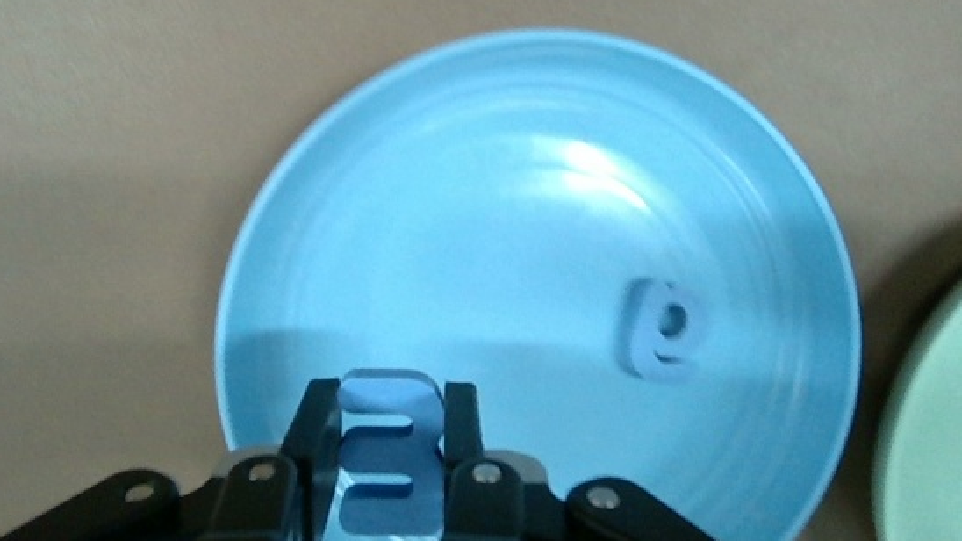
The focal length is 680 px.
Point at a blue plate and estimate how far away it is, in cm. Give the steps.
Location: (546, 216)
Edges: (255, 203), (859, 341)
Apparent span = sqrt((859 - 255)**2 + (341 - 203)**2) = 620 px
Actual span ~ 18.3 cm
Distance = focal length * actual span / apparent span = 680 * 18.3 / 620 = 20.1 cm
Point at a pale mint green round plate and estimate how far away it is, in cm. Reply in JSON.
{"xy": [933, 448], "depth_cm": 21.9}
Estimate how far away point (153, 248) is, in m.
0.222
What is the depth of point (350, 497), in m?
0.140
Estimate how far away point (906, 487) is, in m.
0.217
